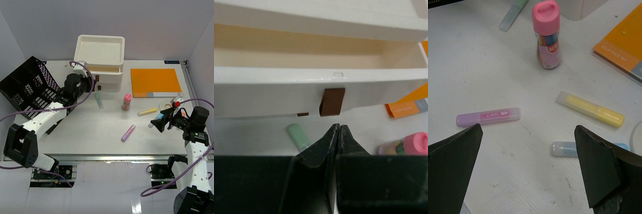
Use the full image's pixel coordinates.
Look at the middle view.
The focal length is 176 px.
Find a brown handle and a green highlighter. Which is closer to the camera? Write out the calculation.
Brown handle: pixel (332, 101), depth ≈ 17.1 cm
Green highlighter: pixel (298, 136), depth ≈ 34.0 cm
Comparison: 17.1 < 34.0
Closer: brown handle
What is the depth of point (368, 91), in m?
0.186
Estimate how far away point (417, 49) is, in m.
0.213
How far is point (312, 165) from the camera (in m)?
0.066
